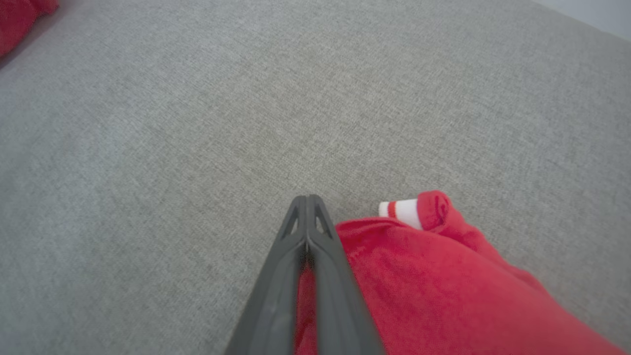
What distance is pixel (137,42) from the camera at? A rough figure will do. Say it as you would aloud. seventeen centimetres
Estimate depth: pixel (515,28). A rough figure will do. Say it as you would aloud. sixteen centimetres
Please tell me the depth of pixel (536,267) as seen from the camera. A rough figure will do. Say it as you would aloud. ten centimetres
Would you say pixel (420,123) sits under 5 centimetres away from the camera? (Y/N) N
